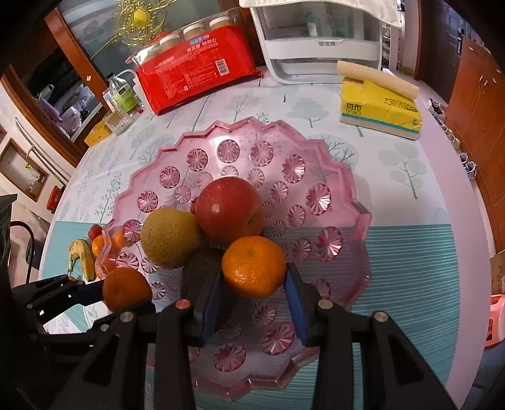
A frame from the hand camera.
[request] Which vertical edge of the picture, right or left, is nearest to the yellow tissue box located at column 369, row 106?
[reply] right
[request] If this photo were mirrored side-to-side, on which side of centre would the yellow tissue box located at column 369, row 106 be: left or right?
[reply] left
